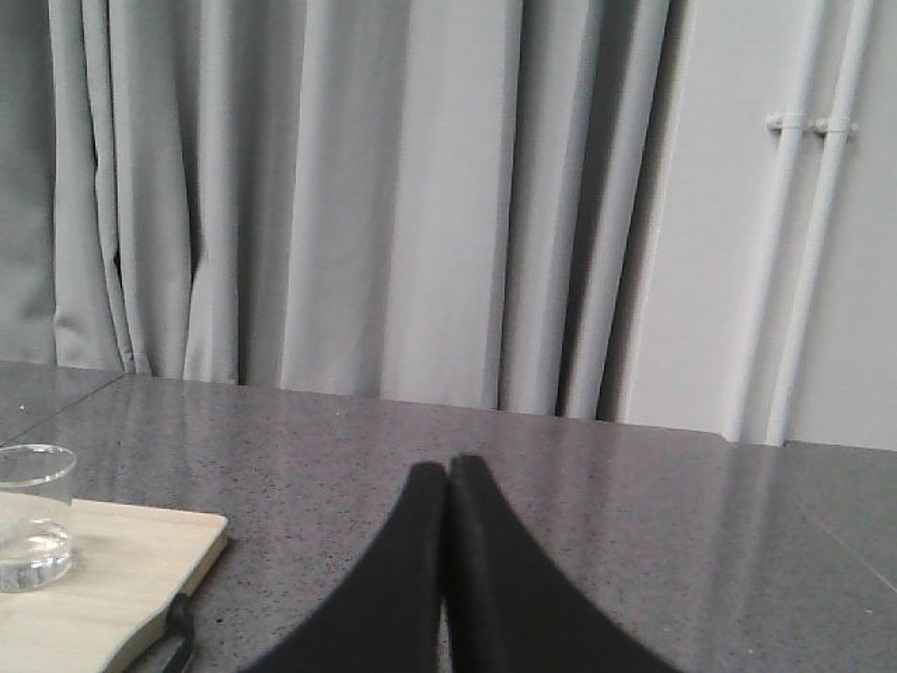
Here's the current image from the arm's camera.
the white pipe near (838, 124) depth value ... 719 mm.
